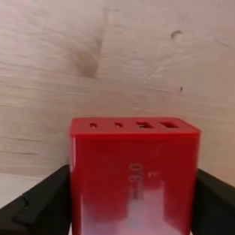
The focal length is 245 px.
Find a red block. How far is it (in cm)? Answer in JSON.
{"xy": [135, 191], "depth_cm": 8.1}
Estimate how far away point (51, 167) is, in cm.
9.0
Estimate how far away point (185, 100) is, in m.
0.094
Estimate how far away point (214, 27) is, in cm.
8.8
